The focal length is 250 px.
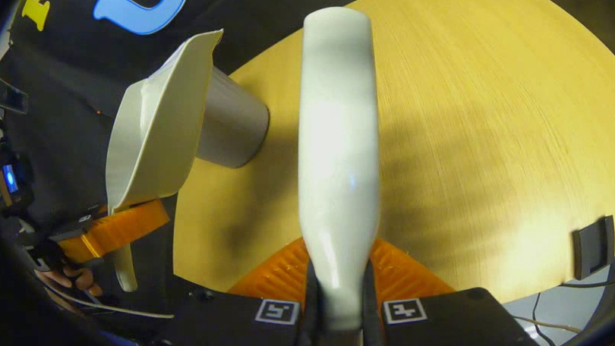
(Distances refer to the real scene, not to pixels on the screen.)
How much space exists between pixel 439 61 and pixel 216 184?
21.45 inches

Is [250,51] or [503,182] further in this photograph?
[250,51]

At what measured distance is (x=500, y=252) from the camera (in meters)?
0.181

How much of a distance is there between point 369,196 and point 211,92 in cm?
36.7

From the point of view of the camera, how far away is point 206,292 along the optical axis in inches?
2.98

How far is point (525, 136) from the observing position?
191 millimetres

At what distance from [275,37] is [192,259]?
761 mm

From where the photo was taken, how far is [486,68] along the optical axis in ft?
0.779

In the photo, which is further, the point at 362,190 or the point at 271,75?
the point at 271,75

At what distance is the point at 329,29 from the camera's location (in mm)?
105

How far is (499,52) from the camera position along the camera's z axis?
0.226 meters

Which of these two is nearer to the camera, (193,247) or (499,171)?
(499,171)

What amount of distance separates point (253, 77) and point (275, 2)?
259 mm

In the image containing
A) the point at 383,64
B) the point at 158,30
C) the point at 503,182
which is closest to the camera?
the point at 503,182

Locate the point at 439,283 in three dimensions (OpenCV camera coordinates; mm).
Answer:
(54, 56, 83)

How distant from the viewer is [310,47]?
0.353 feet

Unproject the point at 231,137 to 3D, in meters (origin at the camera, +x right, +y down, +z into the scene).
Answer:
(-0.140, -0.070, 0.428)

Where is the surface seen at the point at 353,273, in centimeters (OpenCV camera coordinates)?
(1.9, 5.2, 9.9)

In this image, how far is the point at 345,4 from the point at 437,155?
58.3 centimetres

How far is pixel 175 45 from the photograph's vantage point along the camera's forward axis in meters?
0.594

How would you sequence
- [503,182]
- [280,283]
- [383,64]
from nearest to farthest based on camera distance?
1. [280,283]
2. [503,182]
3. [383,64]

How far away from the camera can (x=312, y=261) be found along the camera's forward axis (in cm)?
10.8
